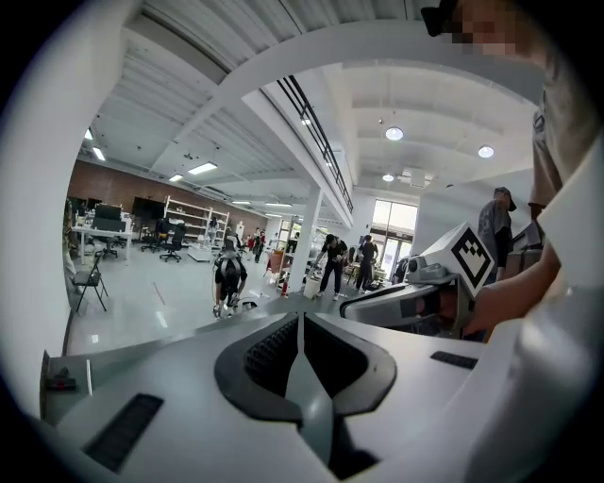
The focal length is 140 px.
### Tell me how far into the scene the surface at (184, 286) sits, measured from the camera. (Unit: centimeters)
242 cm

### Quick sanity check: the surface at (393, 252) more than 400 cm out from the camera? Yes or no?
Yes

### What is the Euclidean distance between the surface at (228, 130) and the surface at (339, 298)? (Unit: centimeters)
408 cm

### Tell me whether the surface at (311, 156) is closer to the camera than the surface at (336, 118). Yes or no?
Yes

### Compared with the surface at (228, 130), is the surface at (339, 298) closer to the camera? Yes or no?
No

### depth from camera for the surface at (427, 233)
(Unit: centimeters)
137 cm

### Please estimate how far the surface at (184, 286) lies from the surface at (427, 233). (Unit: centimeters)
420 cm

